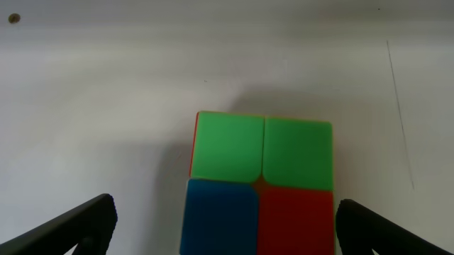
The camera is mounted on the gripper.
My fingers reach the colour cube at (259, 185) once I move 0.5 inches right, 0.3 inches up and 0.1 inches forward.
